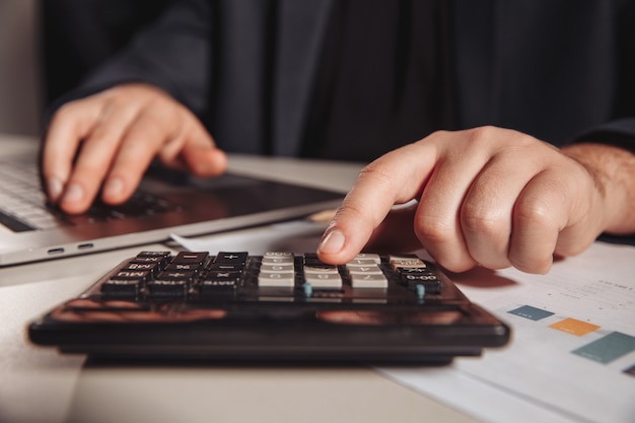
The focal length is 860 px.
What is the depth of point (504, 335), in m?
0.270
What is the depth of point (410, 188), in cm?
36.5
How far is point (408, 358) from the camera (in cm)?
27.6
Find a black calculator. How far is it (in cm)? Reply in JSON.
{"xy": [272, 311], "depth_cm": 27.9}
